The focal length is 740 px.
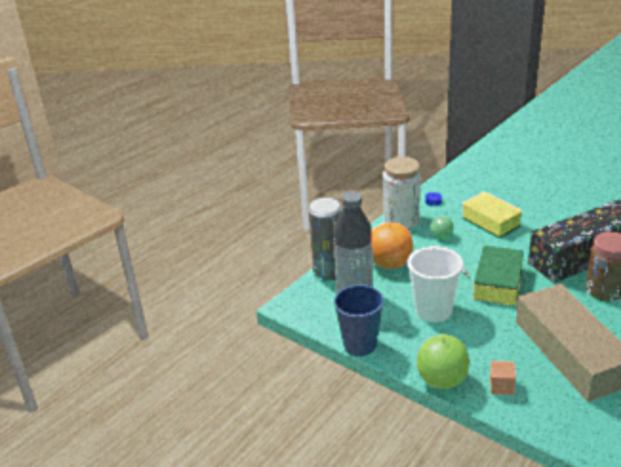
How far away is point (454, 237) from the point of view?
1.329 metres

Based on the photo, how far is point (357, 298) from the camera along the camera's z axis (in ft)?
3.611

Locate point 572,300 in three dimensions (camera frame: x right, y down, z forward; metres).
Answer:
(0.393, 0.101, 1.077)

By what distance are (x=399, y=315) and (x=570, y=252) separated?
302 mm

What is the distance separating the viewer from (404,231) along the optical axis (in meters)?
1.233

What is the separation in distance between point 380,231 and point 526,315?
28.4 centimetres

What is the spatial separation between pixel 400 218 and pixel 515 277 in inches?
10.35

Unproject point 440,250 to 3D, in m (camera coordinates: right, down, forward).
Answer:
(0.204, 0.027, 1.141)

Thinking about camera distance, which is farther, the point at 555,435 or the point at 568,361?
the point at 568,361

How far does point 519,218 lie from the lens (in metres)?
1.324

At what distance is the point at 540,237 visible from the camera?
1.192 m

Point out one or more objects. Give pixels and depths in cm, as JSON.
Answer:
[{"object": "box", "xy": [576, 342], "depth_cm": 100.2}, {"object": "bottle", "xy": [353, 244], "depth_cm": 111.9}, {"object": "sponge", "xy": [498, 275], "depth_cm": 116.4}]

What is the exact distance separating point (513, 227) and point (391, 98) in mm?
1616

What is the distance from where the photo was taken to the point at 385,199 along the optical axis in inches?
52.81

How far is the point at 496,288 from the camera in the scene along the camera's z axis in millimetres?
1149

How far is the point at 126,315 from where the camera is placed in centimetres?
258.8
